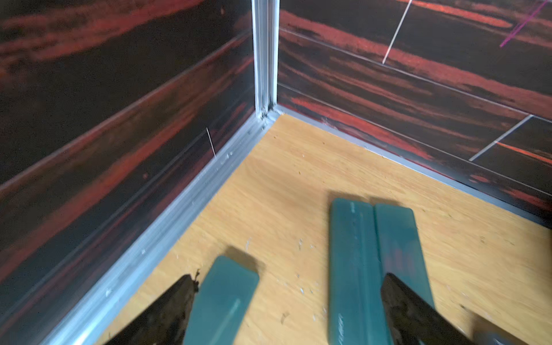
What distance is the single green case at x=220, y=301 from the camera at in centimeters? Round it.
25
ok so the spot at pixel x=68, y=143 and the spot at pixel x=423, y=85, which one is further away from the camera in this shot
spot at pixel x=423, y=85
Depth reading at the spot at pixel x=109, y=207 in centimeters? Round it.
28
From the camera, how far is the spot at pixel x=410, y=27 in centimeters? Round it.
27
